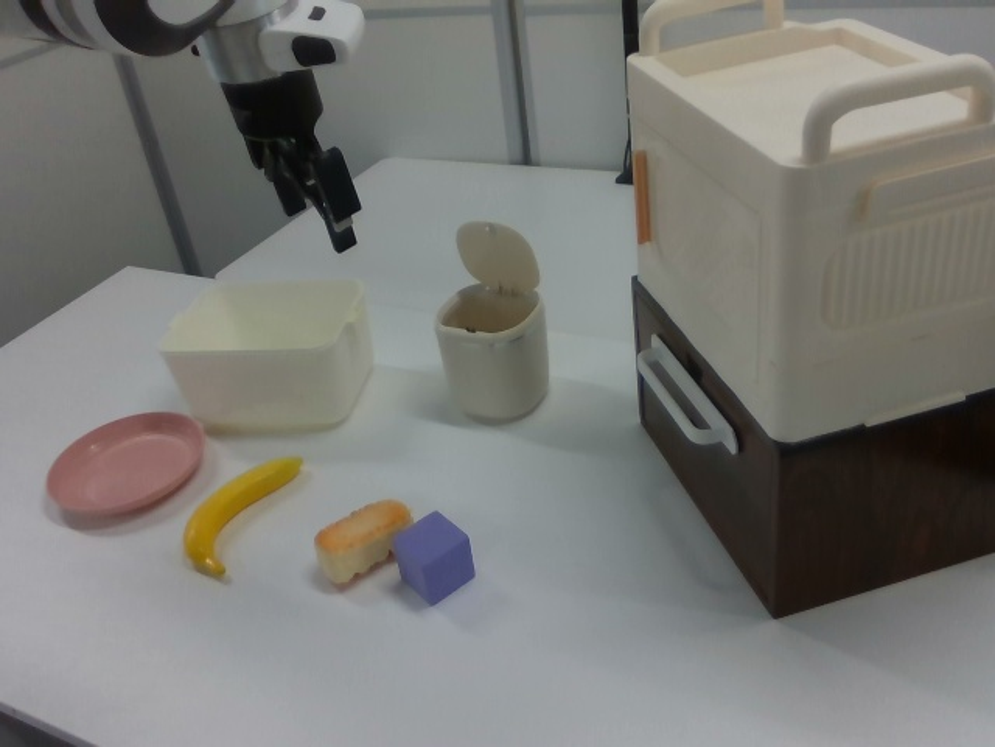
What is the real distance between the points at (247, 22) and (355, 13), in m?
0.09
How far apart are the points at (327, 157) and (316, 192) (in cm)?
4.6
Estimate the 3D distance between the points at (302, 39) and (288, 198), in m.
0.21
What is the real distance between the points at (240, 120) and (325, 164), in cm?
8.0
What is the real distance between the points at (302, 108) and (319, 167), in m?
0.05
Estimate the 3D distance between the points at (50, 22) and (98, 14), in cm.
6.3
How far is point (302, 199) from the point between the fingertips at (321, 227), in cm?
4.5
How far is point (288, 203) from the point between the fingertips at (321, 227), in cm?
4.6
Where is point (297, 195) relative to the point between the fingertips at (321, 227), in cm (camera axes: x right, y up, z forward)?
-2.6, 3.4, 1.9
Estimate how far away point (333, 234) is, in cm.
84.1
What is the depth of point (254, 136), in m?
0.79
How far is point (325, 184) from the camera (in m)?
0.79
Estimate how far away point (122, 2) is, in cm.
61.4
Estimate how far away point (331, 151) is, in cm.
78.2
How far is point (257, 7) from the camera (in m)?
0.71
